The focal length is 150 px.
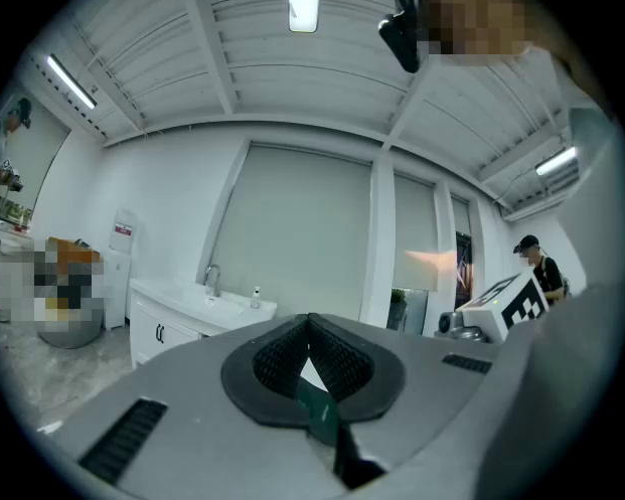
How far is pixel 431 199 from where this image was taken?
1739 mm

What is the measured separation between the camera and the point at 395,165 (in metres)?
1.66

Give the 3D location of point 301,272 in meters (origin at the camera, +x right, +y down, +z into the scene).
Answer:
(-0.103, 0.207, 1.399)

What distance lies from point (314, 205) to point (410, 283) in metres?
1.34

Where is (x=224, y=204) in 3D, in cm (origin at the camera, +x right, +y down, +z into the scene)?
(-91.0, -46.9, 139.8)

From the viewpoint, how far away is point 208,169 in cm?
132.4

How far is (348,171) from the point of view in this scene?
166.2cm

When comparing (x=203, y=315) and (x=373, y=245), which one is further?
(x=373, y=245)

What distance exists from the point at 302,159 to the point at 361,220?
39.41 inches

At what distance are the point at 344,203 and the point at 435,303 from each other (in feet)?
5.31

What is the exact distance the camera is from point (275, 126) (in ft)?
4.87

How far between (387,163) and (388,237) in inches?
37.03

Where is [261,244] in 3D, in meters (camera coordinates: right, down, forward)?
(-0.491, -0.047, 1.400)

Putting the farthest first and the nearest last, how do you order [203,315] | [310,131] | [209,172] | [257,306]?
[310,131] → [209,172] → [257,306] → [203,315]

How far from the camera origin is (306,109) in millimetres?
1333

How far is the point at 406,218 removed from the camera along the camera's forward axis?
1635 millimetres

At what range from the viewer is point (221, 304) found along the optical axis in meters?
1.01

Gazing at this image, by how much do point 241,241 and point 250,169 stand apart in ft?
2.84

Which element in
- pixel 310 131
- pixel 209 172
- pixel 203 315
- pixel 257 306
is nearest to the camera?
pixel 203 315

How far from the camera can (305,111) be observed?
132.5 centimetres

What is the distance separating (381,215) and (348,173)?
0.67 meters

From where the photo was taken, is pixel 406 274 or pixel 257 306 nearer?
pixel 257 306

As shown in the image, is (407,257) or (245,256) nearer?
(245,256)
